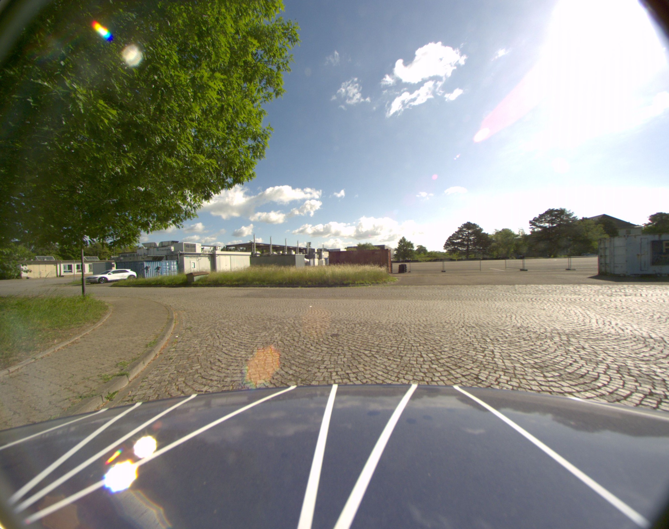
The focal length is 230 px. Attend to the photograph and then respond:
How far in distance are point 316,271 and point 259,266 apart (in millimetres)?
8308

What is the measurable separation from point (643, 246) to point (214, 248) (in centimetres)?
5813

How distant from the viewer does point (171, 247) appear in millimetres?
39493

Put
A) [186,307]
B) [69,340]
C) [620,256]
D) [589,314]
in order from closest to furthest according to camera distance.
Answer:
[69,340] < [589,314] < [186,307] < [620,256]

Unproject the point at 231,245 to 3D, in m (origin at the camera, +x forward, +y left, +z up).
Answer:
(61.21, 27.27, 5.53)

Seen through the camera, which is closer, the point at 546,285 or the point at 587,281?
the point at 546,285

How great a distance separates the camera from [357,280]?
1620 centimetres

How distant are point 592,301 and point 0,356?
48.6 feet

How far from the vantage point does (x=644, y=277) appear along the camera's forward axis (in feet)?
45.1

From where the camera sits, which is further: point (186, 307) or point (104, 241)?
point (186, 307)

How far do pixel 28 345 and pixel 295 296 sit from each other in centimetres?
811

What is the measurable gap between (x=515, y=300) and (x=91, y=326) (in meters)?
13.3

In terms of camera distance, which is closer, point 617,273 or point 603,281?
point 603,281

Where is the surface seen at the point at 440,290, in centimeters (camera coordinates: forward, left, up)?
(1230, -551, -120)

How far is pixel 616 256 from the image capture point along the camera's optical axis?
1521 cm

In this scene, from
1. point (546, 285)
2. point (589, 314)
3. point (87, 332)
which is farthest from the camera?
point (546, 285)

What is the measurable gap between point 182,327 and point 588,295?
14452mm

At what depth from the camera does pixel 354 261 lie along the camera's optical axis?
925 inches

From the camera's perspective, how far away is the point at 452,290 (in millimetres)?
11749

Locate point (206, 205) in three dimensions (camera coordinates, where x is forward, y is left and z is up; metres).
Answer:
(6.41, 3.53, 1.66)

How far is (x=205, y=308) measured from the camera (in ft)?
31.2

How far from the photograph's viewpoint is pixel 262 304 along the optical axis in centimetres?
990

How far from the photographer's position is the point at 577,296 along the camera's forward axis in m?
8.97
